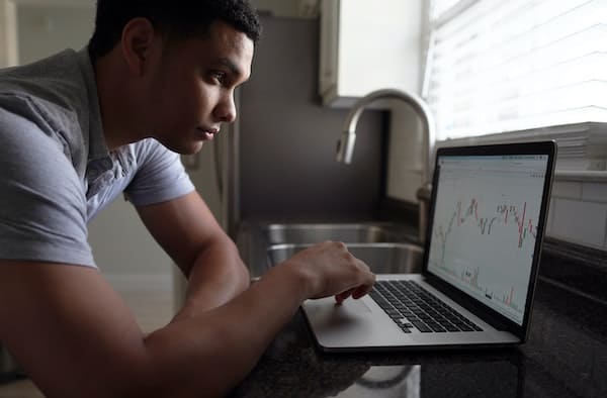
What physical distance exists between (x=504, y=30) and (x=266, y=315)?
3.58 ft

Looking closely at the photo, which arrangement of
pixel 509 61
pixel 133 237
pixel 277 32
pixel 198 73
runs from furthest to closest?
pixel 133 237
pixel 277 32
pixel 509 61
pixel 198 73

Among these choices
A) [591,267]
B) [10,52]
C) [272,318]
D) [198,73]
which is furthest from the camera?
[10,52]

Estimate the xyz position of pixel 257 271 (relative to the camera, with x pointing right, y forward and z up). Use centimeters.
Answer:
(-10, 98, -16)

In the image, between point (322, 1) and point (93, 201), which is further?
point (322, 1)

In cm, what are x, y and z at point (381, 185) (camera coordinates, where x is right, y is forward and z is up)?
(37, 215, 6)

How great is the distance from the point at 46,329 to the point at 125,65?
1.44 feet

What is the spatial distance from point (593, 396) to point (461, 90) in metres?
1.20

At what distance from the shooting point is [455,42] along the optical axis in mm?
1546

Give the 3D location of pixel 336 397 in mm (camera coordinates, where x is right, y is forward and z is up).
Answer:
(32, 441, -194)

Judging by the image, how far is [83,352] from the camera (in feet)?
1.46

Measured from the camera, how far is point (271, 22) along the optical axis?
2.06 m

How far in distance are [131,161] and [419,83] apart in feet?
4.05

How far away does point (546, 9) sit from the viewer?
3.42 feet

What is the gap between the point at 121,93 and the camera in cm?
74

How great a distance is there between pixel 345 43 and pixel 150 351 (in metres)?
1.48

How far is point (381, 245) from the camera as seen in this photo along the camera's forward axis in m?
1.31

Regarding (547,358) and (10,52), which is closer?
(547,358)

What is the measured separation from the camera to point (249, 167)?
2127mm

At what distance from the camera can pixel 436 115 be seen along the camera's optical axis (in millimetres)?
1698

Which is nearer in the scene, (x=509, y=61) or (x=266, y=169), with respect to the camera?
(x=509, y=61)

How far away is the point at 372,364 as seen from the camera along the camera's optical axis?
1.71 ft

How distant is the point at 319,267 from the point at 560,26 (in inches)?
31.3
